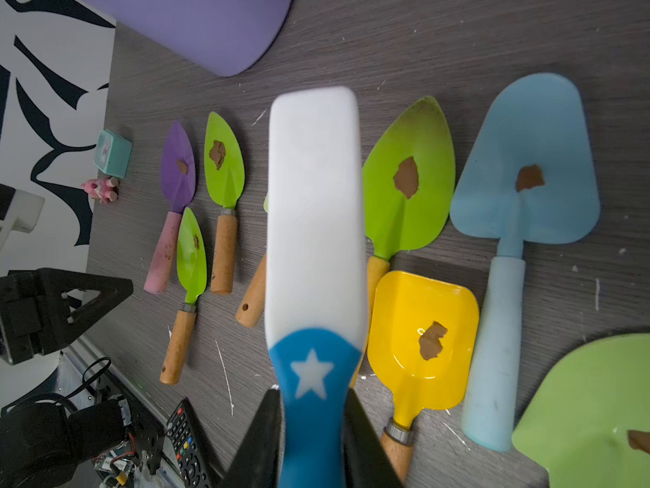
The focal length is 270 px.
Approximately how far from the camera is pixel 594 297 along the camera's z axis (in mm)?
157

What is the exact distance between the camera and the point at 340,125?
0.09 metres

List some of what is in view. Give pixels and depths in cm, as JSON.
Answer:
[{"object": "yellow trowel", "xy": [425, 334], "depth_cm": 19.2}, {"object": "brush", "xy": [315, 202], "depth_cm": 8.1}, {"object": "light-blue trowel", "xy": [525, 169], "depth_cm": 17.0}]

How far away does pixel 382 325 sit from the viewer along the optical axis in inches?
8.03

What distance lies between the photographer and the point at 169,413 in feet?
1.20

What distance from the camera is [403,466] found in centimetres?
18.7

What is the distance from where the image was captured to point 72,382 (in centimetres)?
53.7

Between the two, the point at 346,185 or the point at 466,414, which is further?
the point at 466,414

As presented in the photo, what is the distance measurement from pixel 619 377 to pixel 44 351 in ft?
1.31

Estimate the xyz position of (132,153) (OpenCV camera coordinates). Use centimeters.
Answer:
(-32.8, -14.3, 45.3)

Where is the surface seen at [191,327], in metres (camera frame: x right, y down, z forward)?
(-0.166, 0.096, 0.330)

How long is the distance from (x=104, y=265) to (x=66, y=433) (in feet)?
0.85

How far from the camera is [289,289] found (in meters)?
0.08

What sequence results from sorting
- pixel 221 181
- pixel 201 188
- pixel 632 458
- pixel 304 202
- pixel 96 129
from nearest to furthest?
pixel 304 202 < pixel 632 458 < pixel 221 181 < pixel 201 188 < pixel 96 129

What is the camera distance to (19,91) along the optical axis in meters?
0.45

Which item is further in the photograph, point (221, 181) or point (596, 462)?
point (221, 181)

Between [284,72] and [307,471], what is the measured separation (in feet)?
1.02
